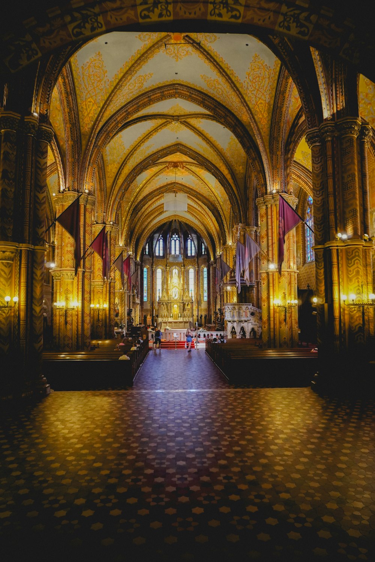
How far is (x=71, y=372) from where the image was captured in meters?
10.2

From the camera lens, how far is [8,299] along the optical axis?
25.2ft

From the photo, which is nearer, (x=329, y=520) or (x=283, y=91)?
(x=329, y=520)

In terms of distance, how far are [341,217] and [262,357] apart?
15.4ft

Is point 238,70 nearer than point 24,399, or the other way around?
point 24,399

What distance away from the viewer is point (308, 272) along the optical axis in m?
24.4

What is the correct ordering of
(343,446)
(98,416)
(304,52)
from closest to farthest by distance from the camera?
(343,446), (98,416), (304,52)

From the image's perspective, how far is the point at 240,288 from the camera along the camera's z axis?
21688mm

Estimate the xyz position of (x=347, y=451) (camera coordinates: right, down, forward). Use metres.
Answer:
(2.36, 2.52, 5.07)

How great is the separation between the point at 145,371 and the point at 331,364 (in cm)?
699

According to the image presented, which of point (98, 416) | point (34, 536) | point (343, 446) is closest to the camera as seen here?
point (34, 536)

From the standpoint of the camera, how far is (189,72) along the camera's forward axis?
54.3 feet

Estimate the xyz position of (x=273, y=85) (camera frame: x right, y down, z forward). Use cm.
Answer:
(371, -842, 1477)

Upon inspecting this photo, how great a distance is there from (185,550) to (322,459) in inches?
103

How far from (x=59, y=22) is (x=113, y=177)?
17428 millimetres

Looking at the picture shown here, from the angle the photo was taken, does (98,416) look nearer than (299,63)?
Yes

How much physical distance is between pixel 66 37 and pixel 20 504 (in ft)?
21.8

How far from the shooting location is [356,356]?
829cm

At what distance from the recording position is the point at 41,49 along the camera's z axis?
542 centimetres

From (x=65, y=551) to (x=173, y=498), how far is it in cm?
126

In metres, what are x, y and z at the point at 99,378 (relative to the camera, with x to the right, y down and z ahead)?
(-2.63, 2.91, 10.23)

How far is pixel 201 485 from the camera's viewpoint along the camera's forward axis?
13.6 ft

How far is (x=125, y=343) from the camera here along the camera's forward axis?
58.3 feet
